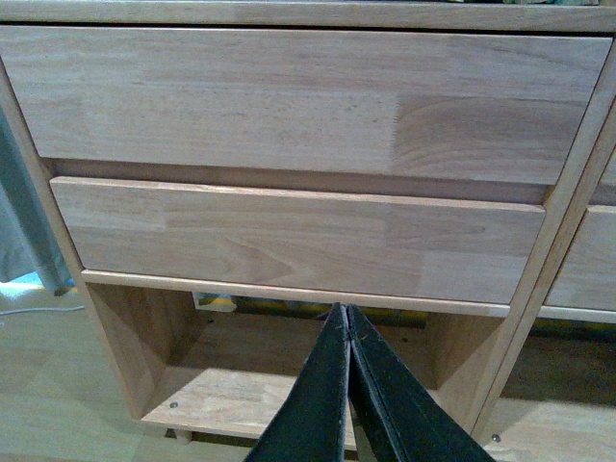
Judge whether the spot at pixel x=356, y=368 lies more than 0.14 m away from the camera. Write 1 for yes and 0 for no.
0
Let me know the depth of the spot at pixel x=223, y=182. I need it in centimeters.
The spot at pixel x=223, y=182 sits about 42.9 cm away.
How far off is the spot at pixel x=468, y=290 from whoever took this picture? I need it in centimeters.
It's 45.8 cm away.
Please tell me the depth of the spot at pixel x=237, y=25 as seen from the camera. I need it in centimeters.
Maybe 33.7 cm.
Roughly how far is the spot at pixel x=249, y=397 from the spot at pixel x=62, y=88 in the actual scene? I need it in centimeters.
Roughly 61.3 cm in a straight line.
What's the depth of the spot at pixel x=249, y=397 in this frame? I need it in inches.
It's 29.8 in away.
